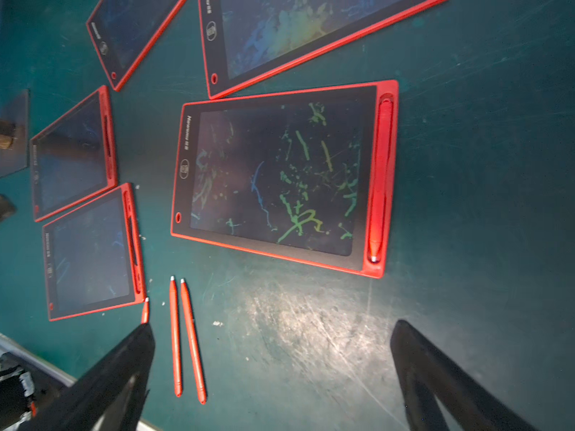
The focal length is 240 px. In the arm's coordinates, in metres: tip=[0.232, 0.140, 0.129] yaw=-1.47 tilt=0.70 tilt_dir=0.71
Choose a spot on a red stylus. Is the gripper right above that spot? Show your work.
Red stylus: pixel (171, 289)
Going straight down, the gripper lands at: (330, 279)
Error right in the image ≈ -0.180 m
Error up in the image ≈ -0.027 m
Image right, in the arm's axes = (cos(yaw), sin(yaw)) = (cos(-1.47), sin(-1.47)) = (0.101, -0.995)
Image up, in the arm's axes = (-sin(yaw), cos(yaw)) = (0.995, 0.101)
Move = error right × image right + error up × image up = -0.180 × (0.101, -0.995) + (-0.027) × (0.995, 0.101) = (-0.045, 0.176) m
Goal = tip + move = (0.232, 0.140) + (-0.045, 0.176) = (0.187, 0.316) m
Length of the move = √((-0.045)² + 0.176²) = 0.182 m
Lined up (within 0.02 m)? 0.182 ≥ 0.02, so no
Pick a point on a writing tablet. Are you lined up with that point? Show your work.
Writing tablet: pixel (282, 159)
Going straight down, the gripper lands at: (330, 279)
Error right in the image ≈ -0.042 m
Error up in the image ≈ 0.100 m
Image right, in the arm's axes = (cos(yaw), sin(yaw)) = (cos(-1.47), sin(-1.47)) = (0.101, -0.995)
Image up, in the arm's axes = (-sin(yaw), cos(yaw)) = (0.995, 0.101)
Move = error right × image right + error up × image up = -0.042 × (0.101, -0.995) + 0.100 × (0.995, 0.101) = (0.095, 0.052) m
Goal = tip + move = (0.232, 0.140) + (0.095, 0.052) = (0.327, 0.192) m
Length of the move = √(0.095² + 0.052²) = 0.108 m
Lined up (within 0.02 m)? 0.108 ≥ 0.02, so no
